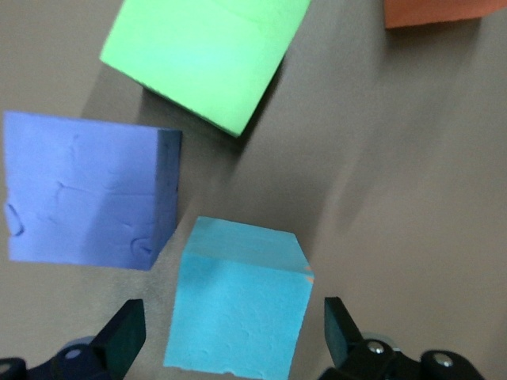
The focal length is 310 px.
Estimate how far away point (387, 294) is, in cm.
21.0
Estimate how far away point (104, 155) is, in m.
0.122
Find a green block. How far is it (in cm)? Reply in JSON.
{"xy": [202, 59], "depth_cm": 11.5}
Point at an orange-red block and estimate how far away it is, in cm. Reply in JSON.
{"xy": [436, 12], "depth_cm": 15.2}
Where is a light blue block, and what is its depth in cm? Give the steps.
Position in the image: (238, 309)
Edges: (175, 289), (304, 313)
Apparent span = sqrt((304 - 175)^2 + (313 - 289)^2) = 131 px
Physical span: about 6.0 cm
Depth = focal length * physical span / apparent span = 310 * 6.0 / 131 = 14.2 cm
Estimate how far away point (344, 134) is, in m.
0.186
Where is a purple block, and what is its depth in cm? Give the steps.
Position in the image: (87, 194)
Edges: (83, 264), (93, 120)
Apparent span = sqrt((93 - 83)^2 + (264 - 120)^2) = 144 px
Physical span: about 6.1 cm
Depth = focal length * physical span / apparent span = 310 * 6.1 / 144 = 13.1 cm
